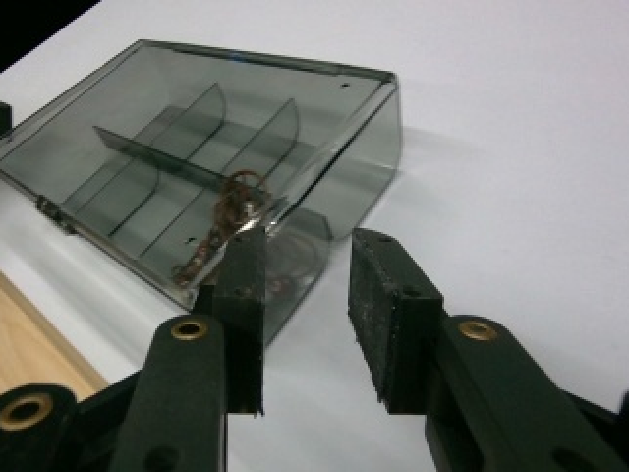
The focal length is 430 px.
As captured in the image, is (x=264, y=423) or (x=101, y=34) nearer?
(x=264, y=423)

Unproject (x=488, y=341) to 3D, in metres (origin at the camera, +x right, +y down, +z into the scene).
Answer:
(0.027, 0.016, 0.069)

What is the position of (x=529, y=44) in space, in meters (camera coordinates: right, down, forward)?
(0.118, -0.106, 0.247)

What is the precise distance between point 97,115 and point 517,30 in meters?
0.257

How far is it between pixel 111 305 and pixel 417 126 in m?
0.179

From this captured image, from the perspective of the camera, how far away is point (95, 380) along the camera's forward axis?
0.192m

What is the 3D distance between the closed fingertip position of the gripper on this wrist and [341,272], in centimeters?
7.2

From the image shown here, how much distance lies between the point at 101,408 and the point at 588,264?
16.5 centimetres

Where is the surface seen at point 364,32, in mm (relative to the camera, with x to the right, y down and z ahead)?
(34, -140, 298)

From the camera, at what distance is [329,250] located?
182 millimetres

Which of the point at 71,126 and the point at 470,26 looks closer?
the point at 71,126

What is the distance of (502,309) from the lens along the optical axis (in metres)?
0.158

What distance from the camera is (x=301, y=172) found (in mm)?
157

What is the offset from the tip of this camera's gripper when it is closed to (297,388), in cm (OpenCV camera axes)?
(-0.4, 4.9, 4.3)

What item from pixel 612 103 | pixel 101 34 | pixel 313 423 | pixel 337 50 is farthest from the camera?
pixel 101 34

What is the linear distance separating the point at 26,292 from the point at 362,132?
196 mm

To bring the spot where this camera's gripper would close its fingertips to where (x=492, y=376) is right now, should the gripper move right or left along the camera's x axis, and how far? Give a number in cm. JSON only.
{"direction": "right", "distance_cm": 2.7}

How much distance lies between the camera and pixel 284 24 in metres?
0.335

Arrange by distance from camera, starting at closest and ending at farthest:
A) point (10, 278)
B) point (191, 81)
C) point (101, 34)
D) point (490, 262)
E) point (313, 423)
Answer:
point (313, 423), point (490, 262), point (10, 278), point (191, 81), point (101, 34)

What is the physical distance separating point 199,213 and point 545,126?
6.53 inches

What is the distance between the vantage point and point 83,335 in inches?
7.54

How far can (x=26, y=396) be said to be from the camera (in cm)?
5.4

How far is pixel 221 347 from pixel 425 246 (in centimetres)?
13.2

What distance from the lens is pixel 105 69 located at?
0.257 m

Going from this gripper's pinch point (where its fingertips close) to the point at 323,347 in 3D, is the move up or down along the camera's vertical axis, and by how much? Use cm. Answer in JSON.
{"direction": "down", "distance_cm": 3.6}

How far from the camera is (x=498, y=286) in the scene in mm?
164

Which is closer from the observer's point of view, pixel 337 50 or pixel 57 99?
pixel 57 99
